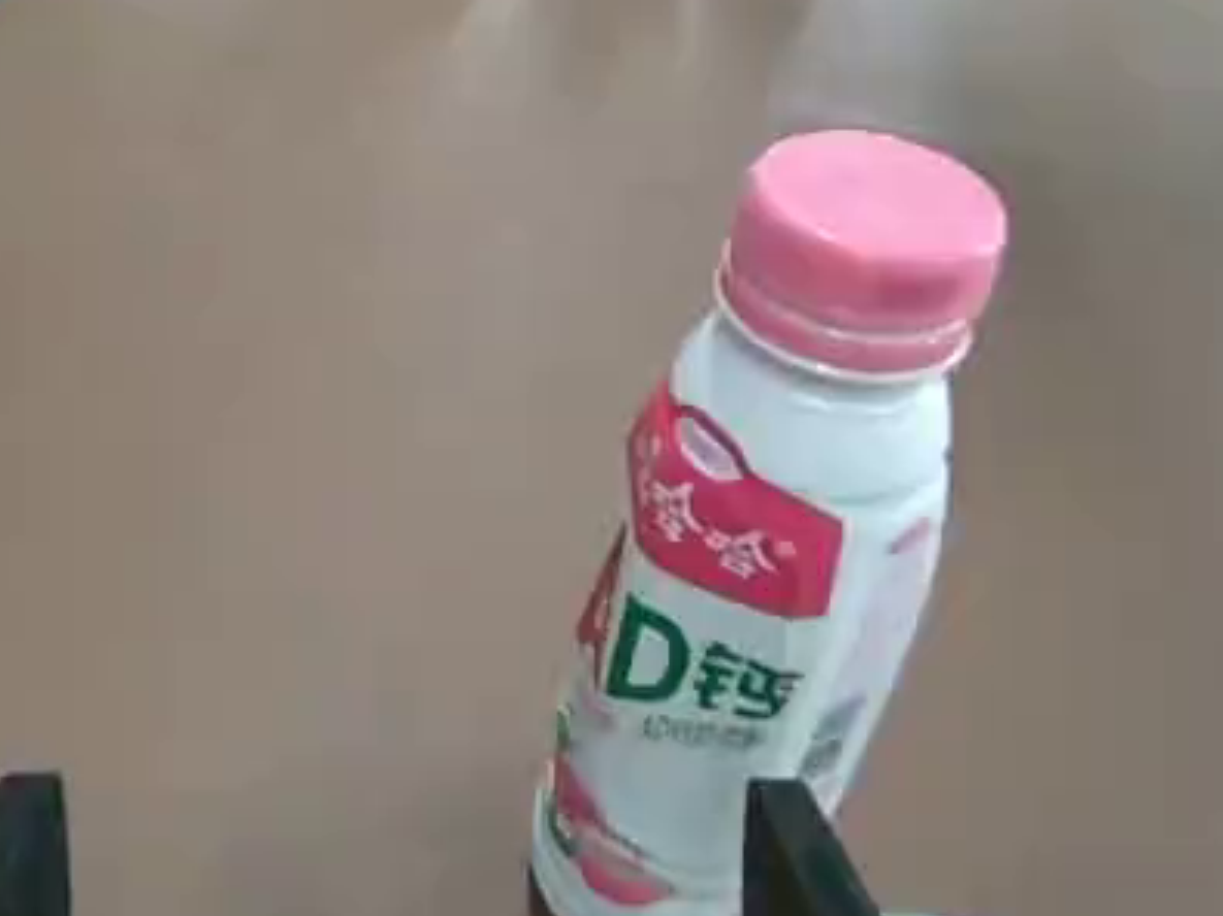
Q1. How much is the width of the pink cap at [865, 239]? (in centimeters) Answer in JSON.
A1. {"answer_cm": 3.8}

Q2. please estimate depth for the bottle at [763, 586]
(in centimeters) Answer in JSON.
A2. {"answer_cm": 20.2}

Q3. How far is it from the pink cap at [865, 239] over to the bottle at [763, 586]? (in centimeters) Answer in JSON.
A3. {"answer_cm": 6.3}

